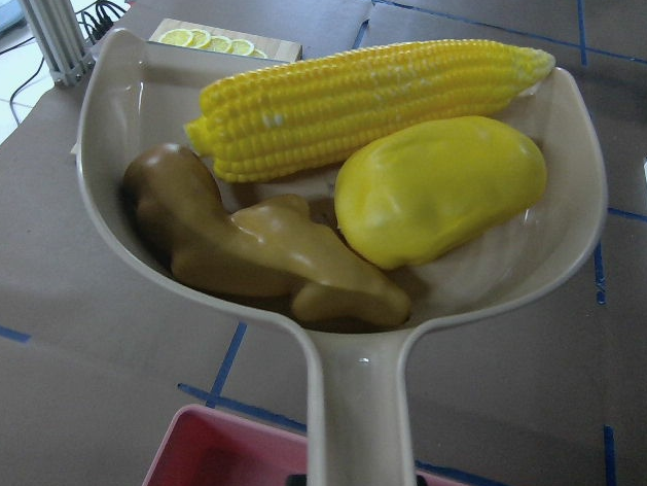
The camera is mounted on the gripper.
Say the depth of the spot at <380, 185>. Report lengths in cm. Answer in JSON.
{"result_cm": 19.3}
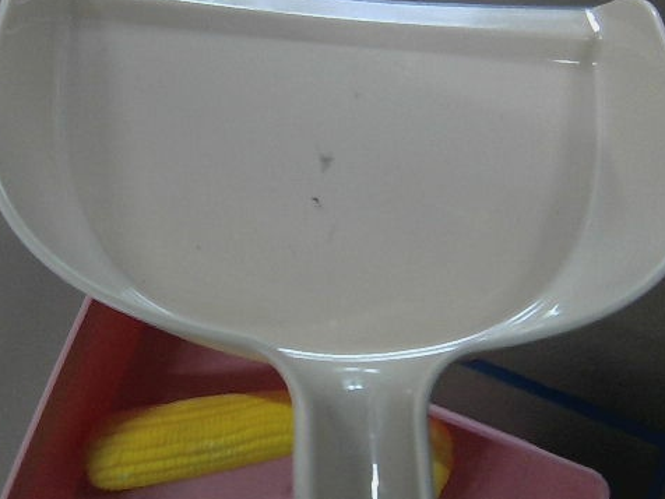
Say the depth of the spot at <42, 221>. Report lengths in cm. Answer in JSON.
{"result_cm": 19.5}
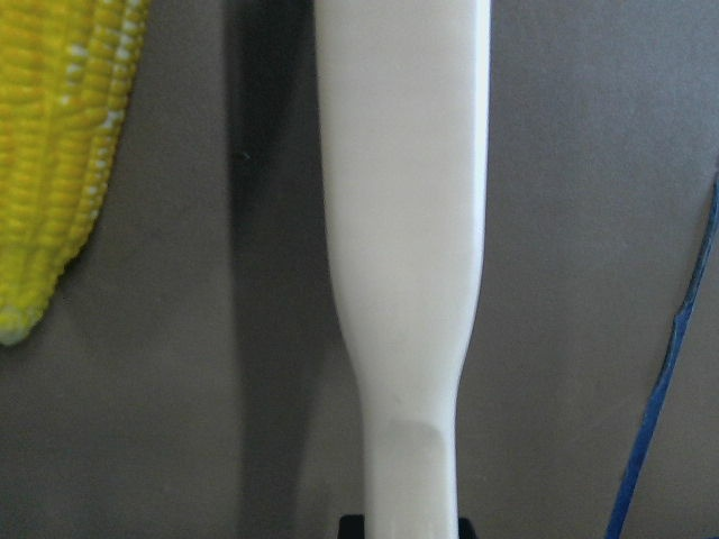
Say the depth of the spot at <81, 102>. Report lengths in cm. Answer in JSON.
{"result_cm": 13.3}
